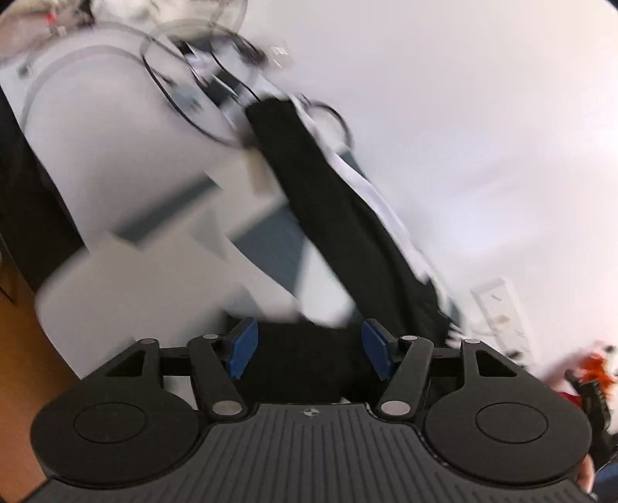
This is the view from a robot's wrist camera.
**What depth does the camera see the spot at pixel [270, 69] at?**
It's about 53.6 cm away.

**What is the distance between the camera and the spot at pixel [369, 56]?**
Maybe 48.4 cm.

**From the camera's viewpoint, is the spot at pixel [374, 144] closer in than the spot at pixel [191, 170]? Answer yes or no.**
no

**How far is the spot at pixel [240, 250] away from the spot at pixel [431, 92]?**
Roughly 50.3 cm.

